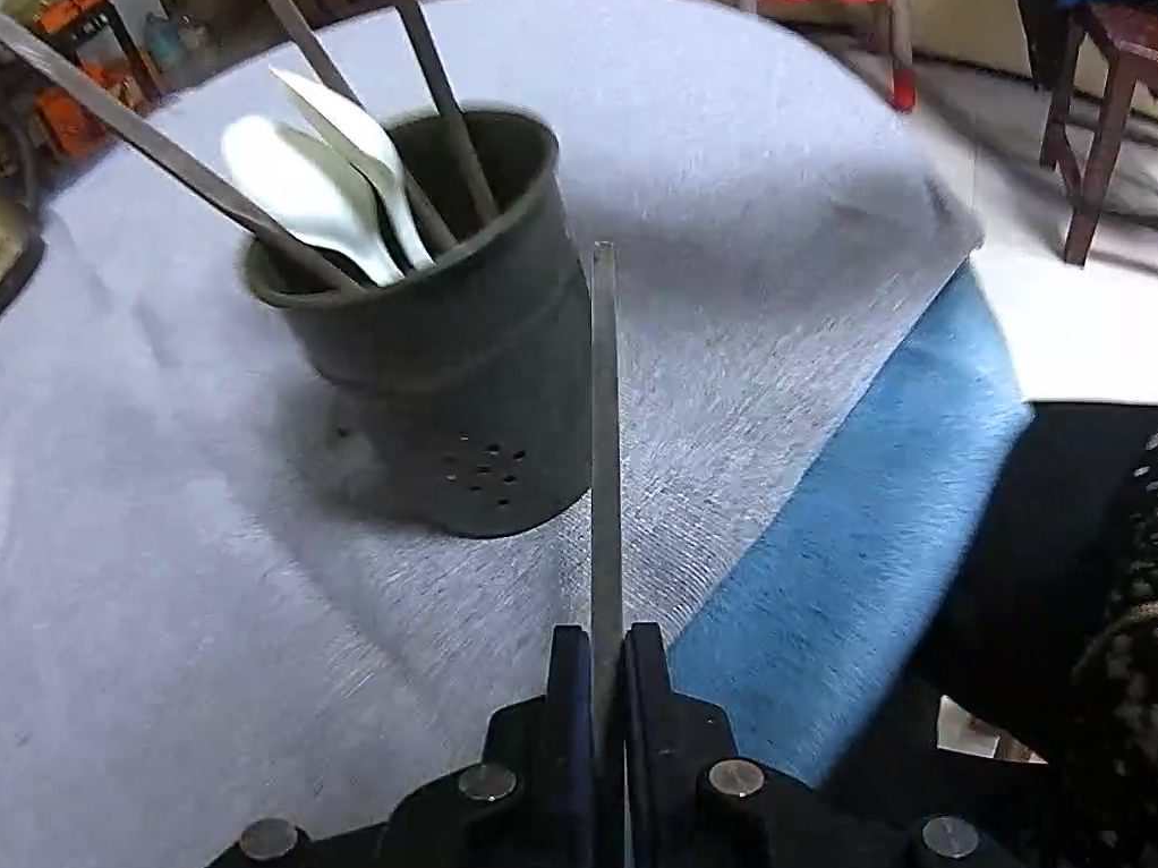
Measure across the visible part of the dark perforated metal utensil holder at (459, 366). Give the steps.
True size ≈ 6.8 cm
Edge pixels: (348, 413), (573, 247)
Apparent size = √((573 − 348)² + (413 − 247)²) = 280 px
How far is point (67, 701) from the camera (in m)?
0.202
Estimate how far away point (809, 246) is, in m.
0.254
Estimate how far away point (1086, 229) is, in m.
0.978
